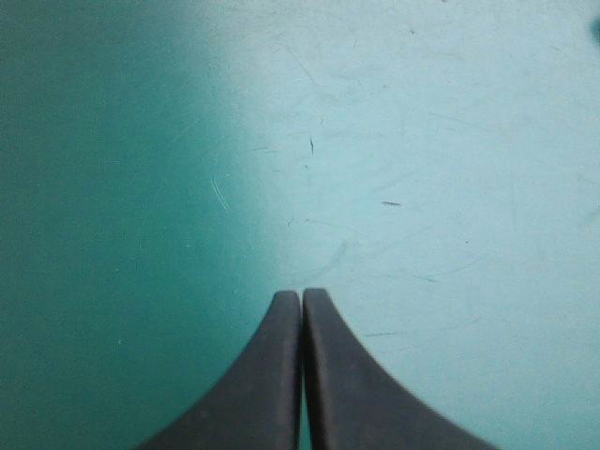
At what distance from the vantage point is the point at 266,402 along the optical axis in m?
0.070

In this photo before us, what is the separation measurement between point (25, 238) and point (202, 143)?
0.303 feet

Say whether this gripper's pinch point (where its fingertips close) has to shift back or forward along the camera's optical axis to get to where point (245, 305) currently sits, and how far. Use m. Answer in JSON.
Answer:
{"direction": "forward", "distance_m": 0.089}

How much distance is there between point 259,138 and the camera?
9.25 inches

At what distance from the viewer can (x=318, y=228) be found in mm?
220

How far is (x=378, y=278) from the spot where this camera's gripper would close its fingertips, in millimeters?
99

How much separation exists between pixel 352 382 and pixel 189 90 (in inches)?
7.82

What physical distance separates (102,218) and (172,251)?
37mm

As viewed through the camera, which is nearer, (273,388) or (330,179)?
(273,388)

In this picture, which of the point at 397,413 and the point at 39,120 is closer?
the point at 397,413

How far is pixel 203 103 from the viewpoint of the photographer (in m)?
0.240

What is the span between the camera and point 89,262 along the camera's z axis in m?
0.215

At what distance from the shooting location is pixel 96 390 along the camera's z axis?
19.8 centimetres

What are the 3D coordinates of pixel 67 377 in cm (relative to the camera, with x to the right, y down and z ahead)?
(-9.7, 7.5, 19.9)

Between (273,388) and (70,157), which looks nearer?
(273,388)

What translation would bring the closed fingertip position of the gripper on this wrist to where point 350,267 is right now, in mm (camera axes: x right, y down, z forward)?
(23, -1, 94)

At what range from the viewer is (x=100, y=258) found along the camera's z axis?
0.706 feet

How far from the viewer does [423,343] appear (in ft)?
0.671

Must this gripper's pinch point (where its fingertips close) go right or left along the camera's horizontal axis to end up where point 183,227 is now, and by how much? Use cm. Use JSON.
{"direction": "left", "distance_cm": 5.5}

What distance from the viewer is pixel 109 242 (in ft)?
0.714

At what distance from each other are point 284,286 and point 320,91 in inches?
4.12

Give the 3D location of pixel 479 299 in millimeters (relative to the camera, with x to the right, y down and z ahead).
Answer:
(83, 44, 211)

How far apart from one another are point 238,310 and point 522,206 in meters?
0.143

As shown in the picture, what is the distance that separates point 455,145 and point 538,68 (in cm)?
6.6

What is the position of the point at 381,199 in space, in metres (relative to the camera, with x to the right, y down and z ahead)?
(0.041, -0.001, 0.226)
